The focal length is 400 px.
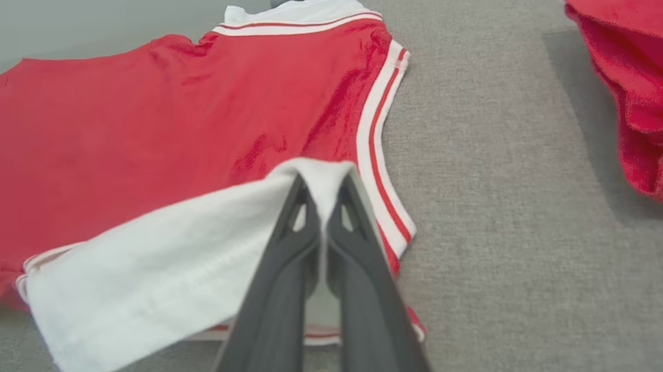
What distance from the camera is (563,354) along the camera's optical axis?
15.4 centimetres

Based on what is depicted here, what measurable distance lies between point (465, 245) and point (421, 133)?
0.245 feet

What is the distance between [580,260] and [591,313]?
0.022 m

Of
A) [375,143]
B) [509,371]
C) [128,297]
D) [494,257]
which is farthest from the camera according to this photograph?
[375,143]

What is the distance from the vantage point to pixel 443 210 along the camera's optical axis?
0.647 ft

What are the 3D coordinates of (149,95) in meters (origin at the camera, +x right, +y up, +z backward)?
(-0.151, 0.075, -0.320)

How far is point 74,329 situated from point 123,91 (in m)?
0.270

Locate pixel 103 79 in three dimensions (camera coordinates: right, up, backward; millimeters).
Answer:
(-217, 101, -362)

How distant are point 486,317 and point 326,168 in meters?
0.111

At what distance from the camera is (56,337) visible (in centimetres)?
12.5

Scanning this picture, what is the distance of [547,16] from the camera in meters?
0.278

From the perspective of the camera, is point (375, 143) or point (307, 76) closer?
point (375, 143)

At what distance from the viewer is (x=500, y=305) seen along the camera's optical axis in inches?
6.62

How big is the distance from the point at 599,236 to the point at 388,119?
126 millimetres

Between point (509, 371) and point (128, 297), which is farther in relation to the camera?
point (509, 371)

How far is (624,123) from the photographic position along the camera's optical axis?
163 mm

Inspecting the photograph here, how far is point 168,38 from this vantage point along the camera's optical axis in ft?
1.187

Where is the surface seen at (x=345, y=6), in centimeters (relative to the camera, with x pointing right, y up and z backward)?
(1.3, 16.6, -35.0)

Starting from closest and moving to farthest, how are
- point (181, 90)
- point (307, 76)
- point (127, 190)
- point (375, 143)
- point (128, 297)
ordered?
point (128, 297) → point (375, 143) → point (127, 190) → point (307, 76) → point (181, 90)

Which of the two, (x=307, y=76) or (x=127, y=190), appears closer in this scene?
(x=127, y=190)

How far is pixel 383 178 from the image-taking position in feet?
0.697

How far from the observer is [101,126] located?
310 mm

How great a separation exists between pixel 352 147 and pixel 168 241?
131 millimetres
